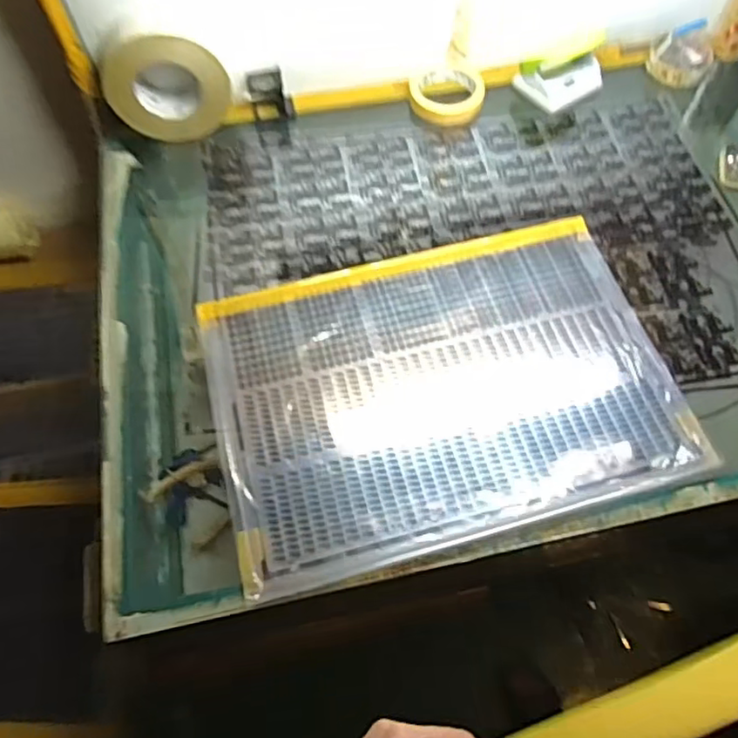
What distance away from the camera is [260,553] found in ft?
1.761

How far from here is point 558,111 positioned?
818 millimetres

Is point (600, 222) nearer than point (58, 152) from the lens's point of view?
Yes

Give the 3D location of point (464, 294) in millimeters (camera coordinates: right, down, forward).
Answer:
(108, -83, 672)

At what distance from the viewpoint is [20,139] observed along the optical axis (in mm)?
872

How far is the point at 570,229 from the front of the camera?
713 mm

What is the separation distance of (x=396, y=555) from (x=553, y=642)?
0.961m

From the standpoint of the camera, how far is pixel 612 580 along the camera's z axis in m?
1.304

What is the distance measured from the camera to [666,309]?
659 millimetres

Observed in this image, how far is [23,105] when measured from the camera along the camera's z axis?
827 millimetres

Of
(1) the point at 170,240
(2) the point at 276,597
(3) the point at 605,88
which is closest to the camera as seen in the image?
(2) the point at 276,597

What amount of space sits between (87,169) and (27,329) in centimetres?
27.9

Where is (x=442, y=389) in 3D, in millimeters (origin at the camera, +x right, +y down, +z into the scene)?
(76, 22, 616)

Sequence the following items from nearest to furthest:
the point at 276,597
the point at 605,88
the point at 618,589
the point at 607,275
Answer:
1. the point at 276,597
2. the point at 607,275
3. the point at 605,88
4. the point at 618,589

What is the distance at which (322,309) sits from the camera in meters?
0.661

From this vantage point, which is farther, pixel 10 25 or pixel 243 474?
pixel 10 25

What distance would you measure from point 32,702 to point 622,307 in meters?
1.027

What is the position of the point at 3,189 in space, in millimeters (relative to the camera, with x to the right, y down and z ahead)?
(-563, -277, 924)

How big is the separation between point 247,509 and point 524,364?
0.317m

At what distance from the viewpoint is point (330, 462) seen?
1.889 ft

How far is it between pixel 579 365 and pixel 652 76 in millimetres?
509

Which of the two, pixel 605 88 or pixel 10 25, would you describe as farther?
pixel 605 88

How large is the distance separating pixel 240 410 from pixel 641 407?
408 millimetres
